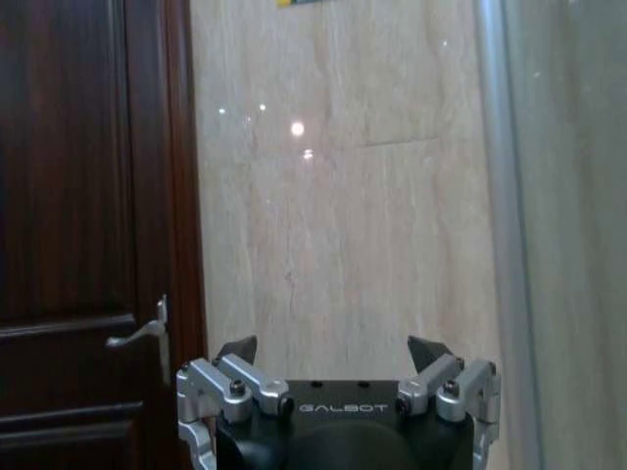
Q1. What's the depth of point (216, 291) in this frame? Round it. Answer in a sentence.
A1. From the viewpoint of this photo, point (216, 291) is 58 centimeters away.

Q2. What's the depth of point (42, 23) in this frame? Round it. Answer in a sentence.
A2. From the viewpoint of this photo, point (42, 23) is 72 centimeters away.

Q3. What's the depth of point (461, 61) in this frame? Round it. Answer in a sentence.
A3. From the viewpoint of this photo, point (461, 61) is 57 centimeters away.

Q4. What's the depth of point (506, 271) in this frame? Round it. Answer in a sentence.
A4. From the viewpoint of this photo, point (506, 271) is 53 centimeters away.

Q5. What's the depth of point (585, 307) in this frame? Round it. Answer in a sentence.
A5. From the viewpoint of this photo, point (585, 307) is 54 centimeters away.

